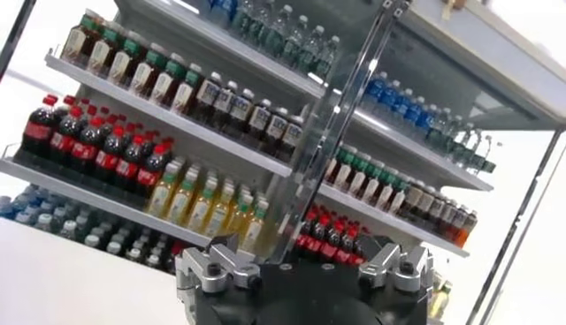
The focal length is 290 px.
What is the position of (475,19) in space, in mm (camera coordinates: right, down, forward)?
(756, -579, 1135)

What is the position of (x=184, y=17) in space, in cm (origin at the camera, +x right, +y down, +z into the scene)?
(-34.7, -52.8, 102.0)

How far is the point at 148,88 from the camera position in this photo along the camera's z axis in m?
1.015

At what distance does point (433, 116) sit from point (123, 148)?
1332mm

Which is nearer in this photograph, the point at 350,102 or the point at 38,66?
the point at 350,102

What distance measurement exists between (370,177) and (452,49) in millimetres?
628

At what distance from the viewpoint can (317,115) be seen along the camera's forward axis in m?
1.115

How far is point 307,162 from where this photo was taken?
1.047 metres

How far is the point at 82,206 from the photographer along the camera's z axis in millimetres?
1115

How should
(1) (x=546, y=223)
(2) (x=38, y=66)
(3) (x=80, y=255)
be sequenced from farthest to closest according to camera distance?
(1) (x=546, y=223)
(2) (x=38, y=66)
(3) (x=80, y=255)

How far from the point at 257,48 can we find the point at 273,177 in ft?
1.963

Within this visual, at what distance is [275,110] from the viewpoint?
1138 mm

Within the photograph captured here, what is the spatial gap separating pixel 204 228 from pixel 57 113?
0.609 metres

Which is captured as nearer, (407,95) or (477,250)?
(407,95)

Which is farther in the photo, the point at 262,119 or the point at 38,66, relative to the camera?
the point at 38,66

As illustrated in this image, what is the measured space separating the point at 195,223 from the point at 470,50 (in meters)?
1.272

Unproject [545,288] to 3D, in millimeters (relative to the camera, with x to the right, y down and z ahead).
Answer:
(2097, 968, 2318)

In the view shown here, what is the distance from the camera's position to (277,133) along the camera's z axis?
113.8 centimetres

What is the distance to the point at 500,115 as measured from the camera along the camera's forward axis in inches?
61.09

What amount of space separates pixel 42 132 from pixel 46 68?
26.69 inches

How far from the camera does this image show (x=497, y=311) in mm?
2324

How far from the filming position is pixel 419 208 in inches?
52.03

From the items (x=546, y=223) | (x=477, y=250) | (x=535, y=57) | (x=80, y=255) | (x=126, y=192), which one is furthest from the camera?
(x=546, y=223)
